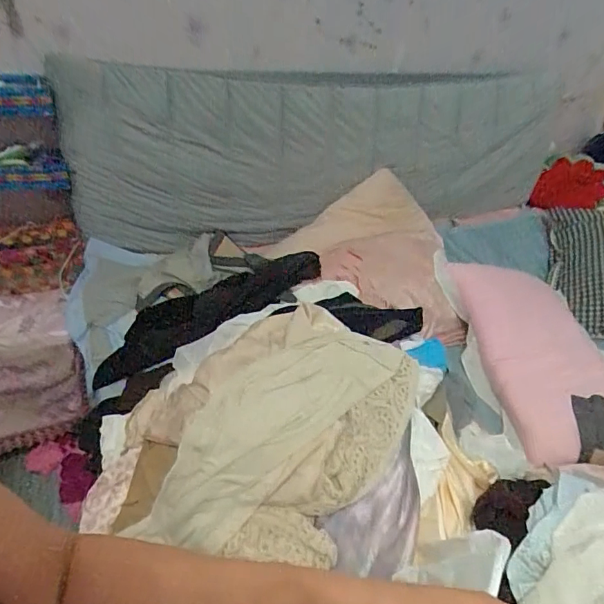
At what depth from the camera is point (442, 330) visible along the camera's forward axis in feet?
4.483

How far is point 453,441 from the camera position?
0.856 m

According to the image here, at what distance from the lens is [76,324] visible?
1242 millimetres

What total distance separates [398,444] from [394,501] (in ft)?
0.313

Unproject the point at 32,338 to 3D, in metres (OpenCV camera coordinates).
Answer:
(-0.698, 0.094, 1.175)

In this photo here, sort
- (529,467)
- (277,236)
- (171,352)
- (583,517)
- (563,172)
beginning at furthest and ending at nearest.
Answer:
(563,172) > (277,236) > (171,352) > (529,467) > (583,517)

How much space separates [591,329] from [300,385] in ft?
3.777

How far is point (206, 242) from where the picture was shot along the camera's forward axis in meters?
1.399

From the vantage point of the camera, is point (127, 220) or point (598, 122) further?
point (598, 122)

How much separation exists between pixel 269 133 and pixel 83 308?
0.757 meters

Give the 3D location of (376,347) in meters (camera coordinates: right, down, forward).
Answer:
(0.147, 0.091, 0.894)

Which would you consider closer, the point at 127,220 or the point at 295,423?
the point at 295,423

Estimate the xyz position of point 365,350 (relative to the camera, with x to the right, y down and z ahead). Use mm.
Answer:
(123, 95, 881)

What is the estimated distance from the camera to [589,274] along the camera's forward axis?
161.1 cm

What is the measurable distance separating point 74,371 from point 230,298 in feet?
1.593

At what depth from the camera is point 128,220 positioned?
4.437 ft

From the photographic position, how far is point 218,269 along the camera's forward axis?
1312 millimetres

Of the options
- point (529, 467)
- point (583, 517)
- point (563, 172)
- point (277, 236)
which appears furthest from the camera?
point (563, 172)

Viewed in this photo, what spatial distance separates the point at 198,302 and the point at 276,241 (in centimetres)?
47.5

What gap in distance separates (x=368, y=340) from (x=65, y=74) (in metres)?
0.995

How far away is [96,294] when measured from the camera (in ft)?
4.254

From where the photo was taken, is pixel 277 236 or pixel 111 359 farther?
pixel 277 236

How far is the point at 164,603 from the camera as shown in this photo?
0.291m
